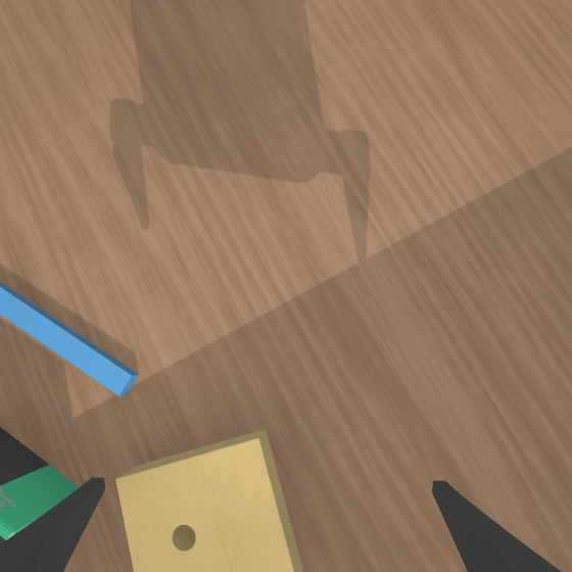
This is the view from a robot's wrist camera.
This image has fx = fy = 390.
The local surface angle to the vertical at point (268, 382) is 90°.
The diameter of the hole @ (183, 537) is 1.0 cm.
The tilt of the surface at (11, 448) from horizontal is 90°.
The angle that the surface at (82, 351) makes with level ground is 0°.
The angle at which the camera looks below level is 80°.
